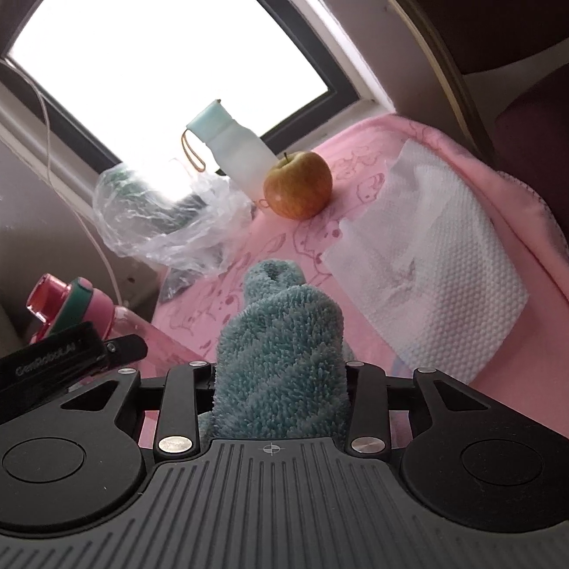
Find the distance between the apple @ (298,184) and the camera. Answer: Estimated at 33.8 cm.
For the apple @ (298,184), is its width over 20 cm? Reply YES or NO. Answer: NO.
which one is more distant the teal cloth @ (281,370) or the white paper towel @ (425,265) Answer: the white paper towel
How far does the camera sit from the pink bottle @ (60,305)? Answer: The depth is 18.8 cm.
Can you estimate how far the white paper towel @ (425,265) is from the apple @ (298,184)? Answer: ~17.5 cm
